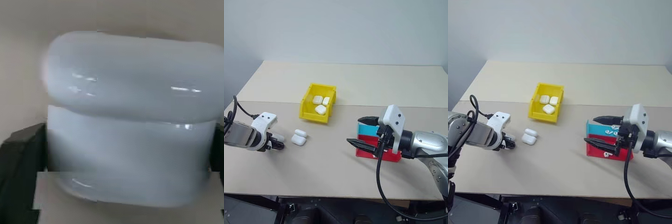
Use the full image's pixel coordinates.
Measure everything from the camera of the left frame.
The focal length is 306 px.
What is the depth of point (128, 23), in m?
0.098
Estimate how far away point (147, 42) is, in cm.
8.3
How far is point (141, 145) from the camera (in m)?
0.086
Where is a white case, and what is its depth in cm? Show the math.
Position in the image: (139, 125)
Opposite edges: (48, 111), (214, 128)
Span in the image = sqrt((214 - 48)**2 + (128 - 111)**2) = 167 px
Real span ~ 4.9 cm
Distance from the camera = focal length * real span / span in the image = 306 * 4.9 / 167 = 9.0 cm
